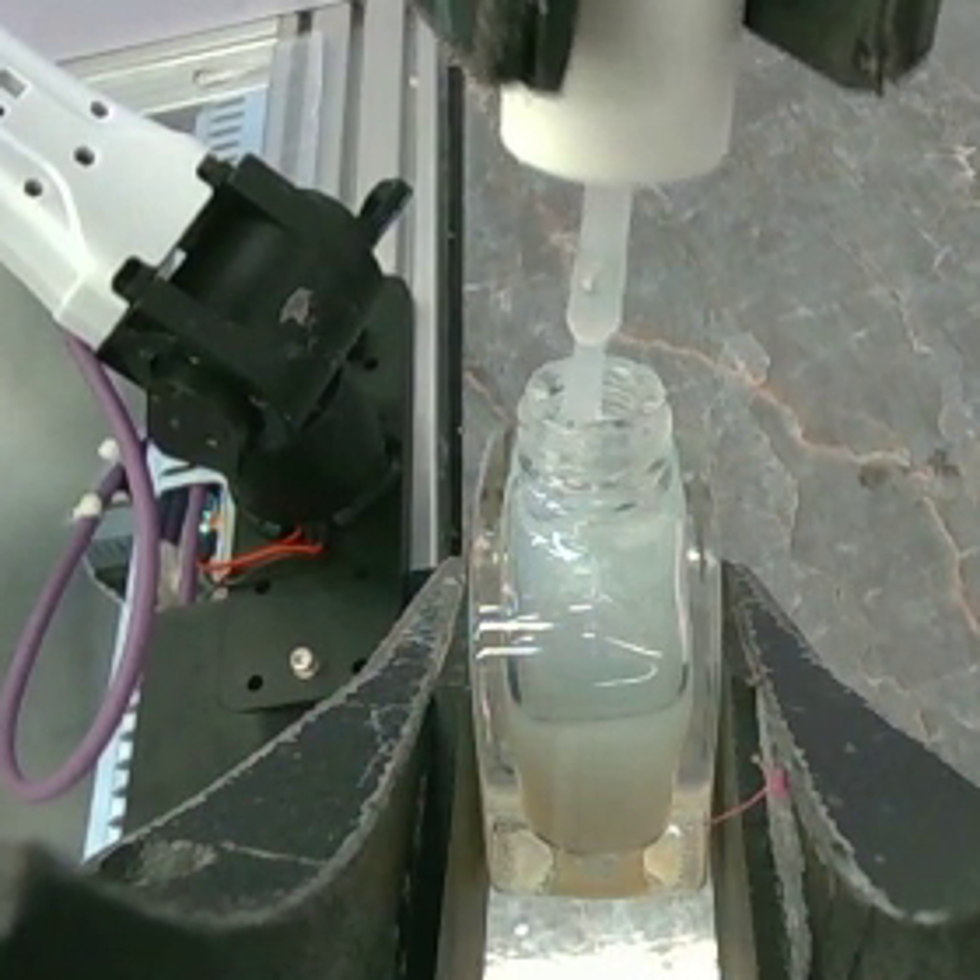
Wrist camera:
What's the minimum gripper opening that fits around the bottle seen at (596, 579), in centimetres? Digits only. 1.9
Along the viewing direction, how far away is the bottle seen at (596, 579), in centimetres? Digits only. 11.0
